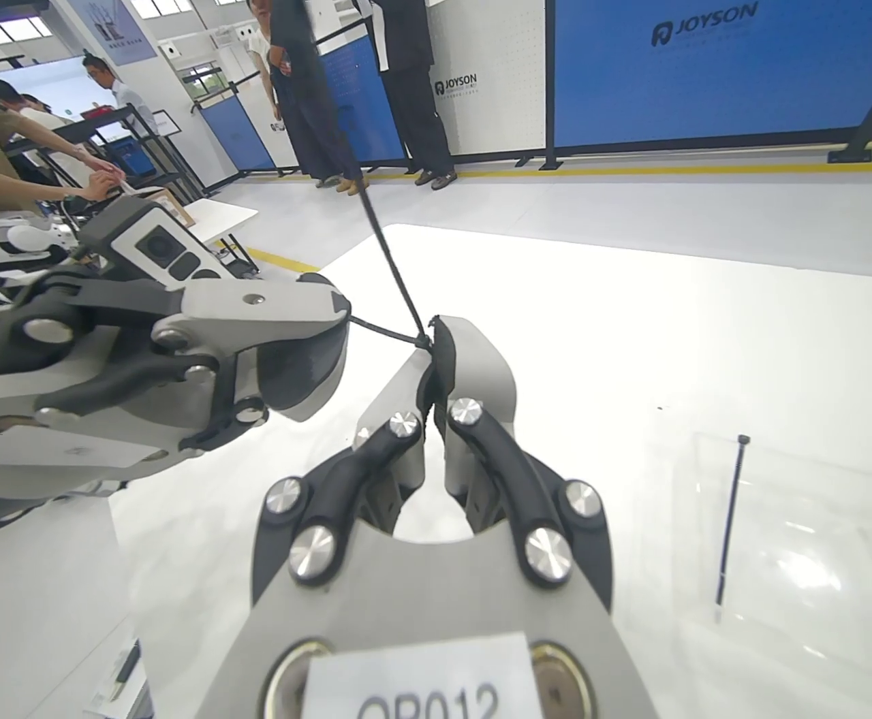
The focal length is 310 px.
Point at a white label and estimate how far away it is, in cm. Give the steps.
Pixel: (482, 677)
Endpoints: (308, 675), (533, 675)
Apparent size = 533 - 308 = 225 px
Real size ~ 3.2 cm
Depth = focal length * real size / apparent size = 310 * 3.2 / 225 = 4.4 cm
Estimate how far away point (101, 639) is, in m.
0.828
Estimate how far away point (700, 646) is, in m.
0.162
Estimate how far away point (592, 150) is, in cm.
202.1
